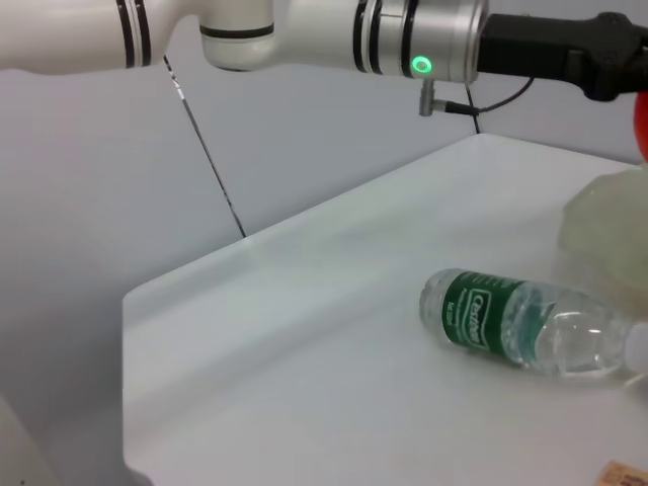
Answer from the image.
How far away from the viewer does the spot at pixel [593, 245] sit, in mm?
512
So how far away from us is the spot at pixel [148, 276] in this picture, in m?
0.887
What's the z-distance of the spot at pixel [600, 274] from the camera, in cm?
52.4
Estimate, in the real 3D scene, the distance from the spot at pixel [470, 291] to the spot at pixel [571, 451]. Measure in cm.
12.8
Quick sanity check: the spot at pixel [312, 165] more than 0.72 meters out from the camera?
Yes.
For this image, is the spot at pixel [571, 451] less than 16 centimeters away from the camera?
No.
